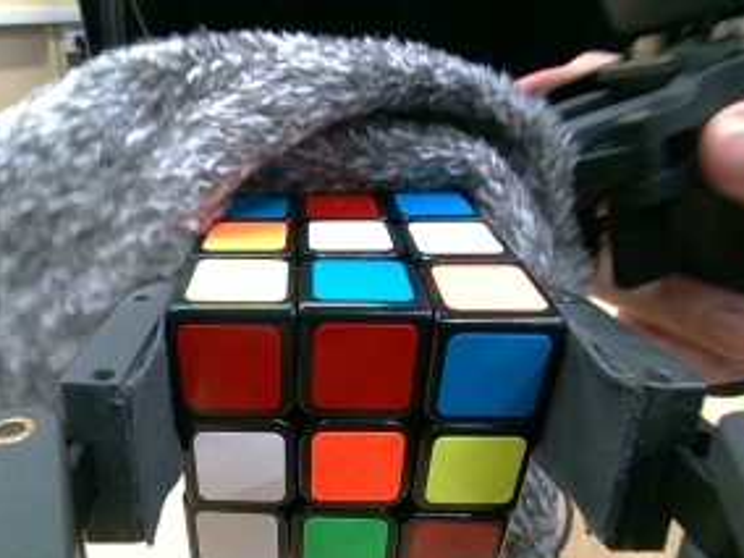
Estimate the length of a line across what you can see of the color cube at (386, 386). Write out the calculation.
Actual span ~ 5.5 cm
Endpoints: (174, 386), (551, 386)
Apparent span = 551 - 174 = 377 px
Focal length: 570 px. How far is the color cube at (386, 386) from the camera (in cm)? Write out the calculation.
Depth = focal length * actual span / apparent span = 570 * 5.5 / 377 = 8.3 cm
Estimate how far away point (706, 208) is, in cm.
15.3
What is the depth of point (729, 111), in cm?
13.0
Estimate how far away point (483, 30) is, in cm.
107.1
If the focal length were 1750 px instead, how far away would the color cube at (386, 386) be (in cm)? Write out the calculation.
Depth = focal length * actual span / apparent span = 1750 * 5.5 / 377 = 25.5 cm
